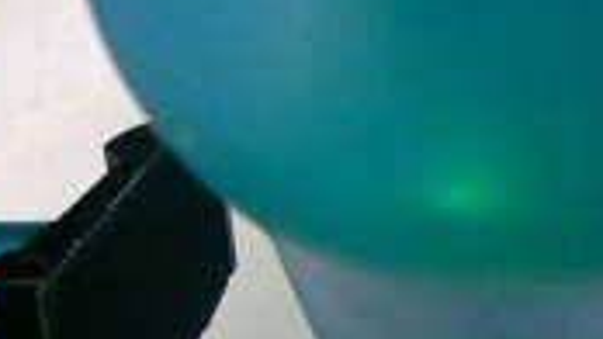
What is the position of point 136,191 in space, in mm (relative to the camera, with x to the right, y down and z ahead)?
(-17, 2, 86)

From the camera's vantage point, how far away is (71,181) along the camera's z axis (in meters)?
0.240

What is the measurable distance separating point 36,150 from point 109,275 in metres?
0.182

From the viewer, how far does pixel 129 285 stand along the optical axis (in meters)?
0.084

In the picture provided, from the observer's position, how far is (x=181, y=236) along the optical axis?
96 mm

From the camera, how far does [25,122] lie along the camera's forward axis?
0.848ft

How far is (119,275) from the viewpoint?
82 mm

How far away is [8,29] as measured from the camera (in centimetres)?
28.7

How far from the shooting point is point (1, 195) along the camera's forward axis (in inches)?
9.61

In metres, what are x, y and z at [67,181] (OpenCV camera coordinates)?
(-0.066, 0.003, 0.241)

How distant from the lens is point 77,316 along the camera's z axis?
0.243 ft

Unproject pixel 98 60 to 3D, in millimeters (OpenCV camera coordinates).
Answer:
(-65, -37, 267)

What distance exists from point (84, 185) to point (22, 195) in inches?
0.72

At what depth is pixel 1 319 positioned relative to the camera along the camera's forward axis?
2.77 inches
